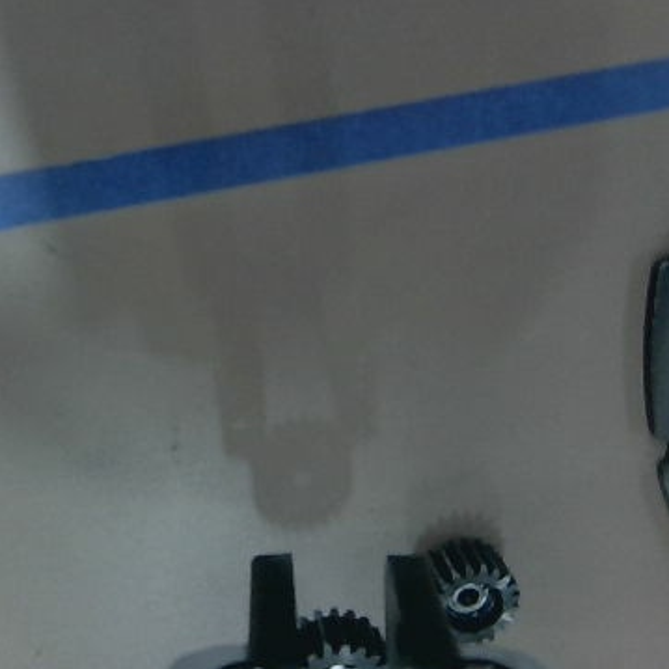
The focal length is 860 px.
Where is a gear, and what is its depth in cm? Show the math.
Location: (476, 584)
Endpoints: (463, 539), (493, 638)
Size in pixels = √((493 - 463)² + (638 - 539)²) = 103 px
Real size ≈ 2.3 cm
Depth = focal length × real size / size in pixels = 860 × 2.3 / 103 = 19.2 cm
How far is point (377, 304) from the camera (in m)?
0.18
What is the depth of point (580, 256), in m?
0.18
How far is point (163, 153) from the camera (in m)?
0.16
